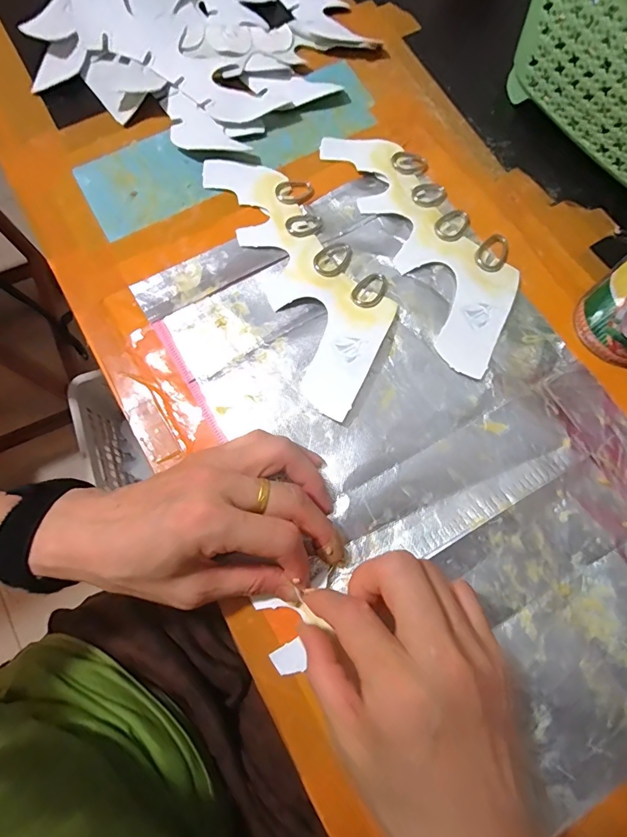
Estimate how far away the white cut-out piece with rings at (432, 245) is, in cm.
30.7
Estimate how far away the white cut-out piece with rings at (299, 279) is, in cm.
29.5
